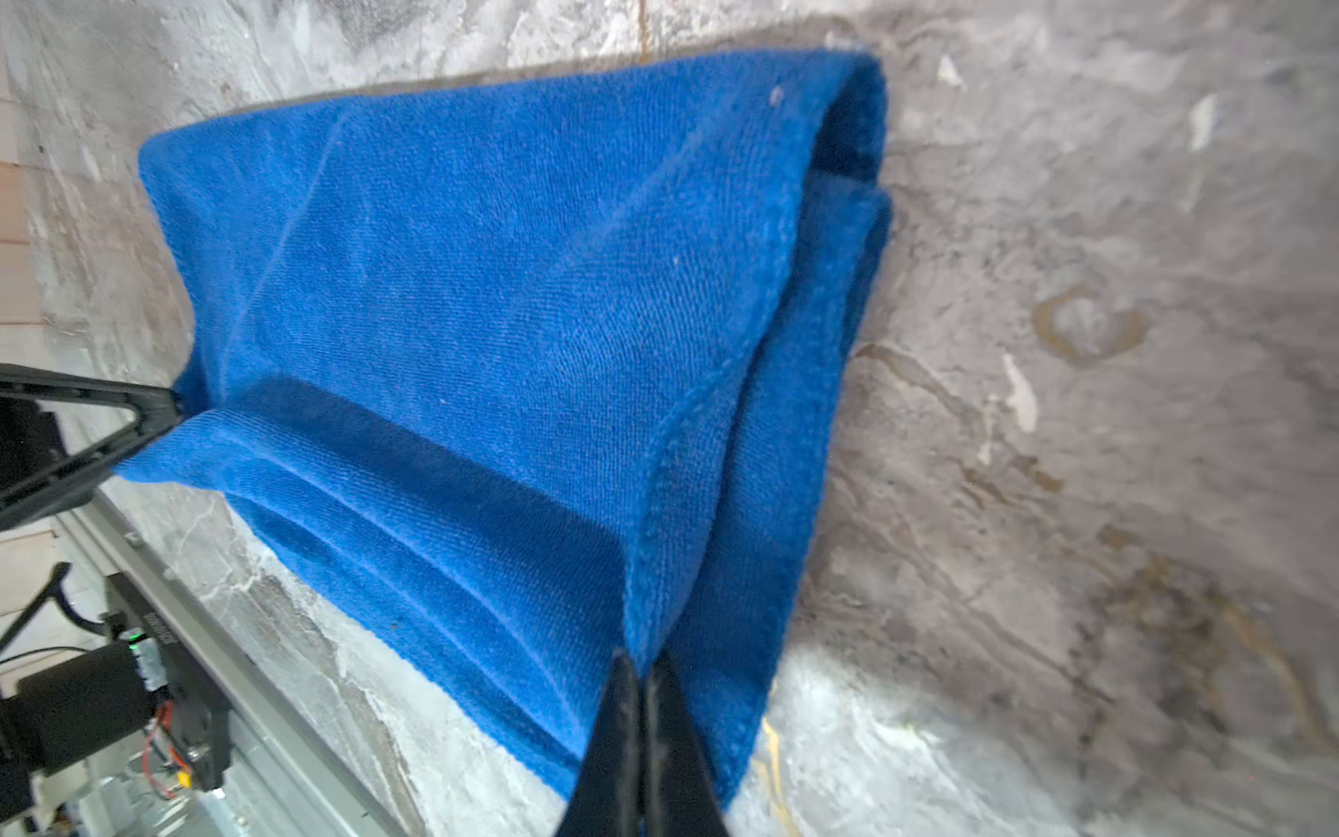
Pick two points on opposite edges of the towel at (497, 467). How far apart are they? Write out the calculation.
Physical span ≈ 17.6 cm
Opposite edges: (482, 728), (521, 83)
Span in the image = √((521 − 482)² + (728 − 83)²) = 646 px
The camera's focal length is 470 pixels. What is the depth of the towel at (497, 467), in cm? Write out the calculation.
Distance from the camera = focal length × physical span / span in the image = 470 × 17.6 / 646 = 12.8 cm
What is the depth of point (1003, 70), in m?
0.078
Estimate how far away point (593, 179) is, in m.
0.105
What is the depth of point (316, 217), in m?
0.155
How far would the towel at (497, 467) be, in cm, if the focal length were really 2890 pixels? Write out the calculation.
Distance from the camera = focal length × physical span / span in the image = 2890 × 17.6 / 646 = 78.7 cm
